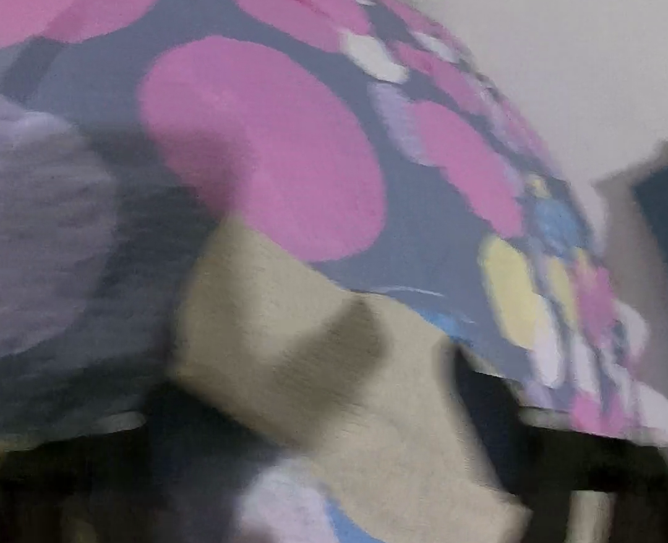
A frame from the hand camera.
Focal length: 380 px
**Question:** Compute the depth of the surface at (x=328, y=261) in camera coordinates. (in metres)
**Answer:** The surface at (x=328, y=261) sits about 0.168 m away.

**Question:** In this picture, how far from the camera is the surface at (x=628, y=239) in metres?
**Answer:** The surface at (x=628, y=239) sits about 0.614 m away.

**Question:** Say the depth of the surface at (x=478, y=234). (in metres)
**Answer:** 0.290 m from the camera.

**Question:** please estimate depth for the surface at (x=513, y=141)
(in metres)
**Answer:** The surface at (x=513, y=141) sits about 0.527 m away.

**Question:** How far away does the surface at (x=18, y=125) sit from the point where this was shot in metres?
**Answer:** About 0.091 m.

